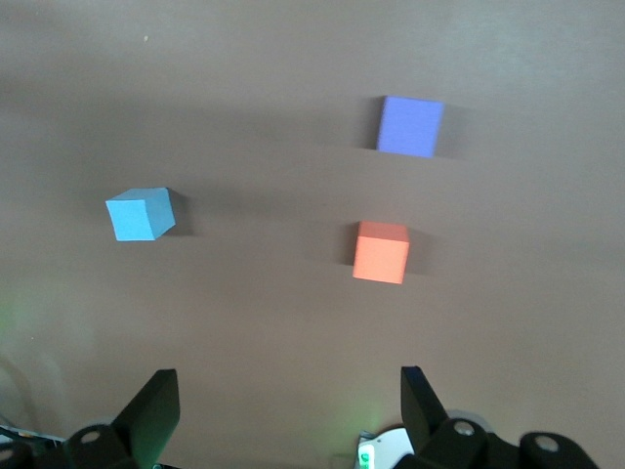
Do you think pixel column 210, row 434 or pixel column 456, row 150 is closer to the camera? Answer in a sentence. Of pixel column 210, row 434 and pixel column 456, row 150, the lower depth value goes to pixel column 456, row 150.
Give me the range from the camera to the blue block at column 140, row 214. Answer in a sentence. The z-distance from the camera to the blue block at column 140, row 214 is 509 millimeters.
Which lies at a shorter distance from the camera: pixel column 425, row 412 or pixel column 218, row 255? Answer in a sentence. Between pixel column 425, row 412 and pixel column 218, row 255, the one more in the foreground is pixel column 425, row 412.
